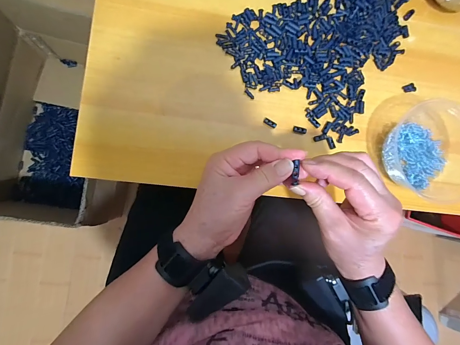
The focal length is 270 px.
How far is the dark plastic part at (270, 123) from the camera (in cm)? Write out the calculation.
Edge pixels: (263, 119), (276, 126)
Real size ≈ 2.1 cm
Size in pixels = √((276 − 263)² + (126 − 119)²) = 15 px
Depth = focal length × real size ÷ size in pixels = 270 × 2.1 ÷ 15 = 37.8 cm
